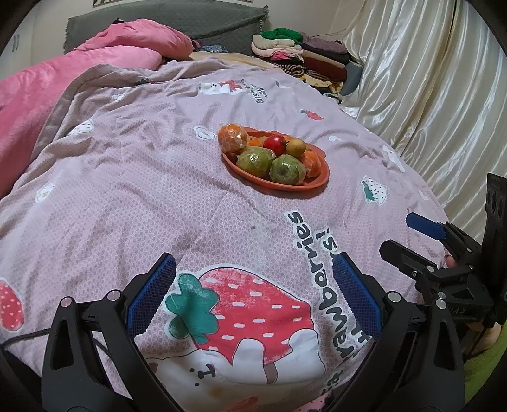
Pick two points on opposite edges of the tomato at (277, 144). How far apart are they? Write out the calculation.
Real span ≈ 3.0 cm
Edge pixels: (267, 137), (285, 150)
Span in the image = √((285 − 267)² + (150 − 137)²) = 22 px
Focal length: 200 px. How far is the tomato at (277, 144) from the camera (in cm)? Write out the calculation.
Depth = focal length × real span / span in the image = 200 × 3.0 / 22 = 27.3 cm
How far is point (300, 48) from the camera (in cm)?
133.7
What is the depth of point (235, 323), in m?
0.131
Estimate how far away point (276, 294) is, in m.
0.155
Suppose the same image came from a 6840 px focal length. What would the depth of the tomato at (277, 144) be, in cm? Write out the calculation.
Depth = focal length × real span / span in the image = 6840 × 3.0 / 22 = 932.7 cm
